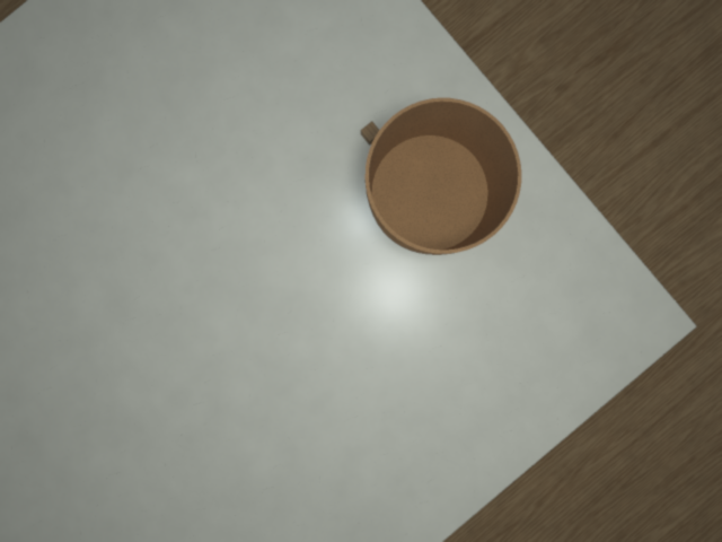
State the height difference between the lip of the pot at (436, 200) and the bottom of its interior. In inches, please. 4 in
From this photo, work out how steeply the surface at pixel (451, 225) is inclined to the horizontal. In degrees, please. 0 deg
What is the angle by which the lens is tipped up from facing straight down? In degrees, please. 1 deg
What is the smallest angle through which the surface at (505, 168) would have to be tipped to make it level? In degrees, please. 88 deg
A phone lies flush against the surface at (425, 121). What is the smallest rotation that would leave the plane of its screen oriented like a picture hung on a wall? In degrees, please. 4 deg
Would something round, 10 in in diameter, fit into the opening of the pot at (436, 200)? no
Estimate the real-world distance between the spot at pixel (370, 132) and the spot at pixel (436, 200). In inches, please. 5 in
